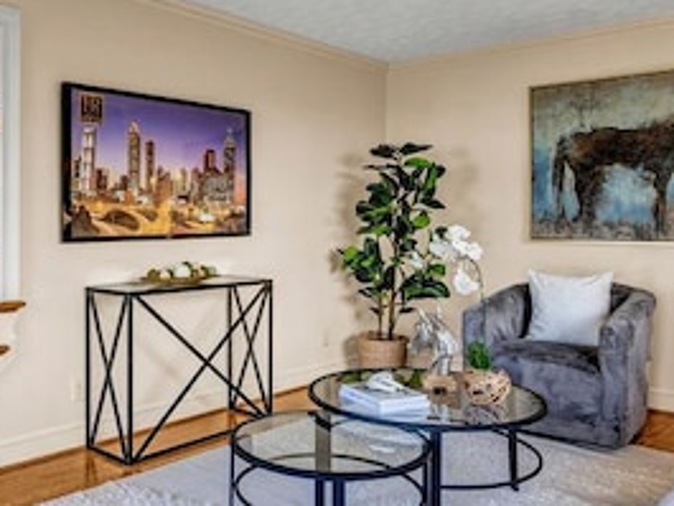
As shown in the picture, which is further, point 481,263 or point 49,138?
point 481,263

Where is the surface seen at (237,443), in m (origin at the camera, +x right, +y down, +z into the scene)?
(-0.35, 0.64, 2.43)

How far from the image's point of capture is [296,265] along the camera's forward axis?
498 cm

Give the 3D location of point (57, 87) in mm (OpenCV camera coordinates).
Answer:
(-1372, -811, 3334)

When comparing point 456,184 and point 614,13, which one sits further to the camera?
point 456,184

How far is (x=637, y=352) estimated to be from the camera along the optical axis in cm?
398

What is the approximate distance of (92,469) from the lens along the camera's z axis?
10.6 feet

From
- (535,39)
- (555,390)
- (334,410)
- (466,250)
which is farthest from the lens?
(535,39)

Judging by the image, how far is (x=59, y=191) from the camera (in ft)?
11.1

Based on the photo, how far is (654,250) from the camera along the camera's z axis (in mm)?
4798

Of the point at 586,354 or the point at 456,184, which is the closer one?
the point at 586,354

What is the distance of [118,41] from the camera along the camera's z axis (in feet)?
11.9

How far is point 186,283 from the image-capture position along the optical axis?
3735 mm

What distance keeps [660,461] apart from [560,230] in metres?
1.71

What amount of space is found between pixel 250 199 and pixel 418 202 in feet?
4.08

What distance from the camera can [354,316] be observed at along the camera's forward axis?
557 cm

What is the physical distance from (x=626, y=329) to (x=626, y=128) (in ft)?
4.96

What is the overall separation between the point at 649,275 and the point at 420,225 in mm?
1370

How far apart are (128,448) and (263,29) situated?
2.68m

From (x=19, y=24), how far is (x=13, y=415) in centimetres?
184

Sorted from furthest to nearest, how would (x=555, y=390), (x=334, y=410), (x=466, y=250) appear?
(x=555, y=390)
(x=466, y=250)
(x=334, y=410)

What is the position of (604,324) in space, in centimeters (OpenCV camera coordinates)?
(128, 35, 390)

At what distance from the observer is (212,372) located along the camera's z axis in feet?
13.8
